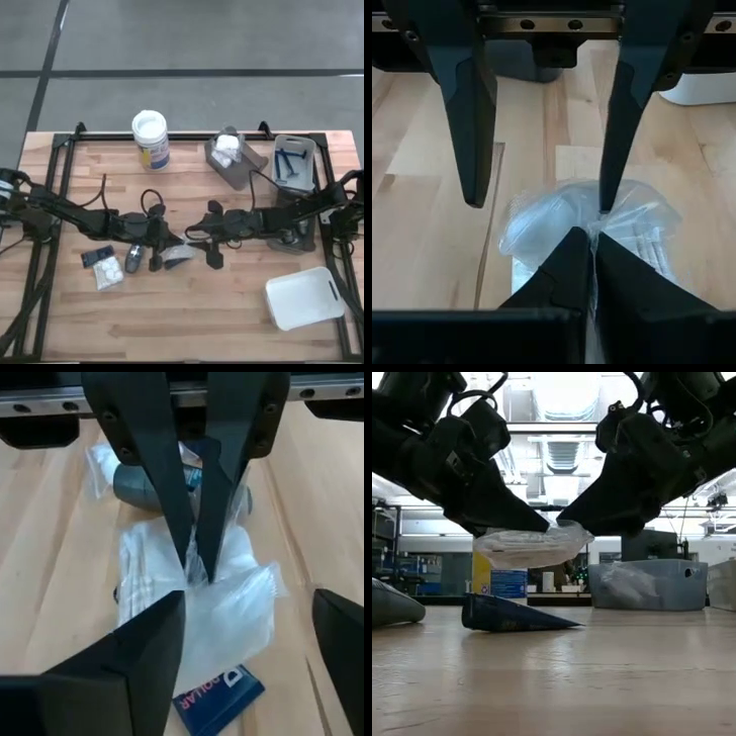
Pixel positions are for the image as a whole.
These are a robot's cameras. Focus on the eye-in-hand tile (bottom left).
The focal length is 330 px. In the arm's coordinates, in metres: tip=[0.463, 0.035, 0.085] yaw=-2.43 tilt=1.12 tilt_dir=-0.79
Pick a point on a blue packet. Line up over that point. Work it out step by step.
Blue packet: pixel (218, 698)
Spot straight below the gripper: (258, 621)
Gap right in the image: about -0.026 m
Gap up in the image: about 0.003 m
Image right, in the arm's axes = (cos(yaw), sin(yaw)) = (cos(-2.43), sin(-2.43)) = (-0.757, -0.653)
Image up, in the arm's axes = (-sin(yaw), cos(yaw)) = (0.653, -0.757)
Move = gap right * image right + gap up * image up = -0.026 * (-0.757, -0.653) + 0.003 * (0.653, -0.757) = (0.022, 0.015) m
Target = tip + move = (0.463, 0.035) + (0.022, 0.015) = (0.485, 0.050) m
Distance to move = sqrt(0.022^2 + 0.015^2) = 0.027 m
Lined up before moving (within 0.02 m)? 0.027 >= 0.02, so no
